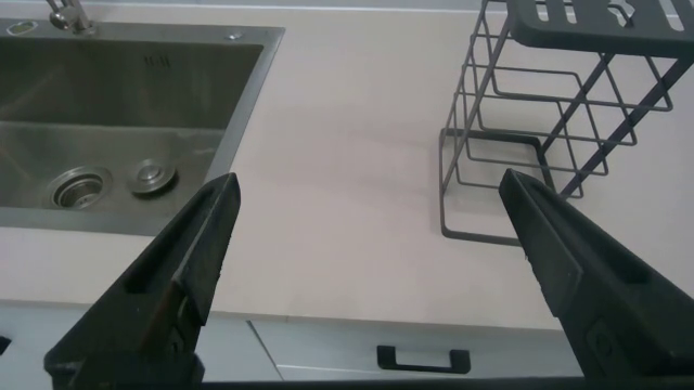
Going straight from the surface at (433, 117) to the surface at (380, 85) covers 10.0 cm.
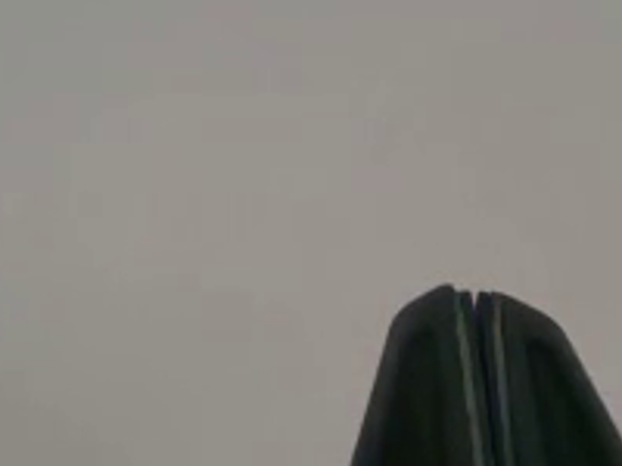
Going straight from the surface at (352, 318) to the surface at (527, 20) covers 23.0 cm.
